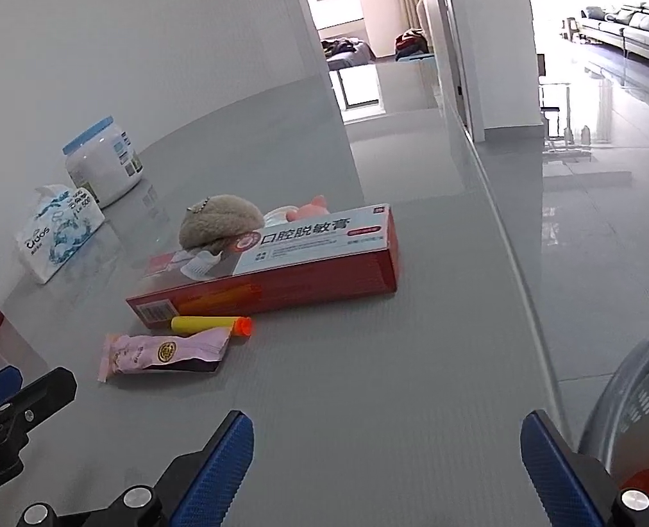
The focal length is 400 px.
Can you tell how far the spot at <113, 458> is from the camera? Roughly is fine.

roughly 0.21 meters

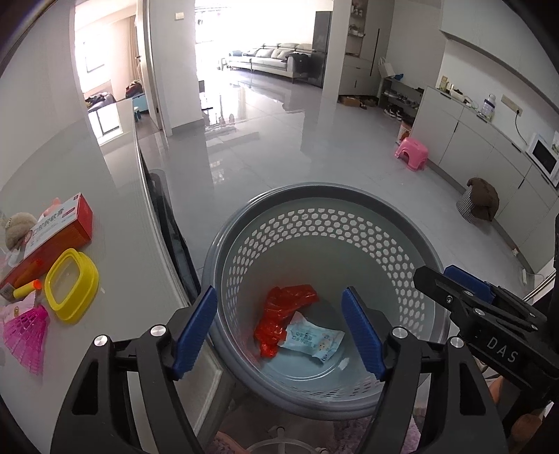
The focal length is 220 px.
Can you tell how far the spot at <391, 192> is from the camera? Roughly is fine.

roughly 1.44 meters

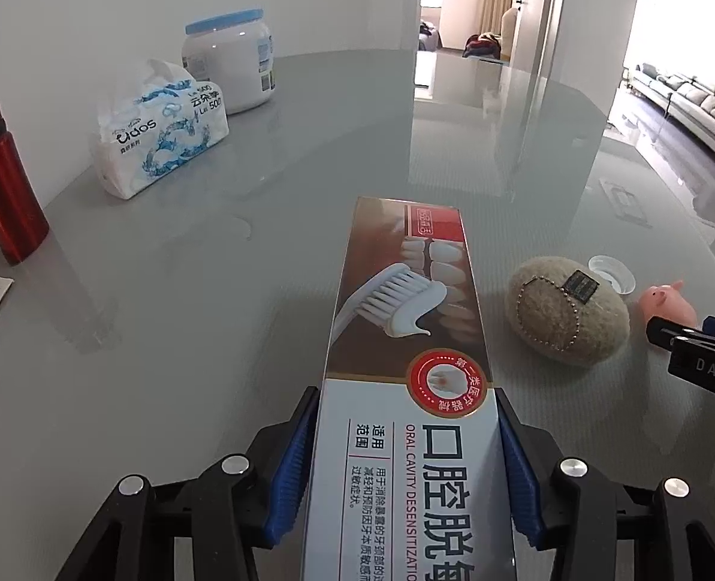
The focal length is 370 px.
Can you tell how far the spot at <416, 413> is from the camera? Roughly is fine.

roughly 0.10 meters

